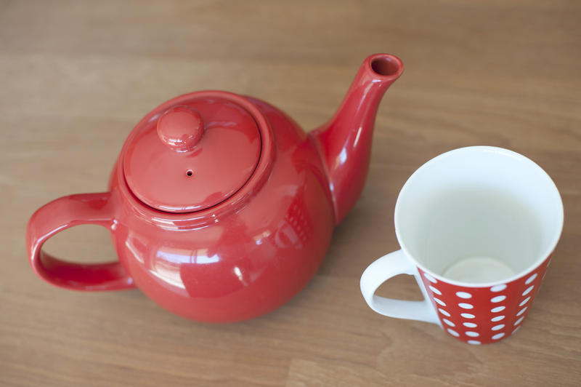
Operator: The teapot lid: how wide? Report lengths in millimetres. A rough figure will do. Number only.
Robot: 77
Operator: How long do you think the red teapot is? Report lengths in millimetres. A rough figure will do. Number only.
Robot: 229
